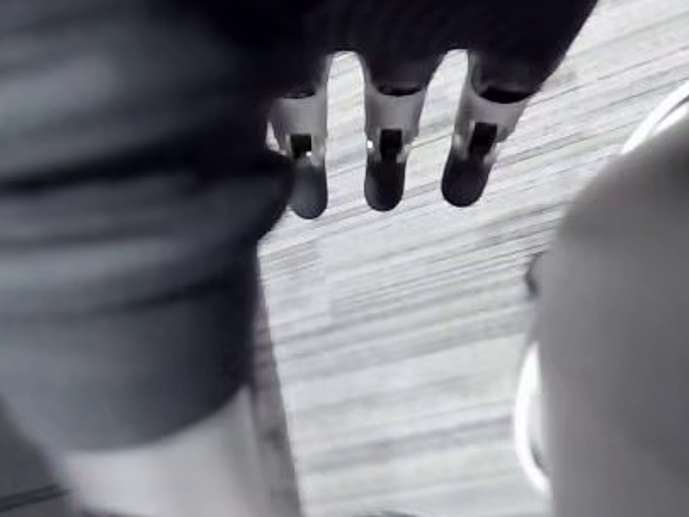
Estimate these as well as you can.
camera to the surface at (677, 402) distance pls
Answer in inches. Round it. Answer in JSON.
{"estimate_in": 6}

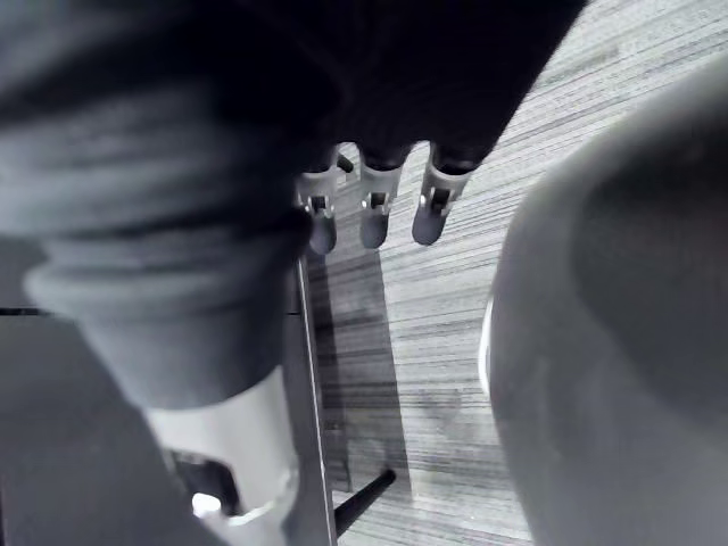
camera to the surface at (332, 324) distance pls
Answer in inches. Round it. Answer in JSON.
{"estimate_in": 32}

